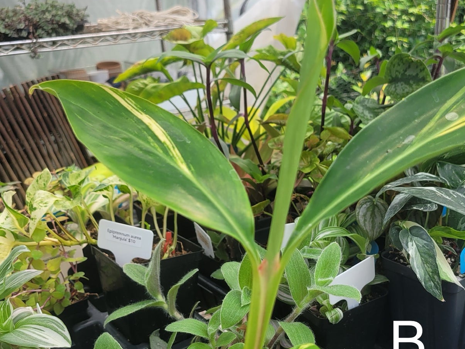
Please compute the straight-line distance between the spot at (355, 172) and the spot at (156, 150). (in cm)
Answer:
10.2
The green leaf with yellow stripe @ (158, 155) from the spot at (384, 126), distance in cm?
Answer:
11.7
Could you estimate how far the green leaf with yellow stripe @ (158, 155) is from the camera in cm?
Answer:
32.0
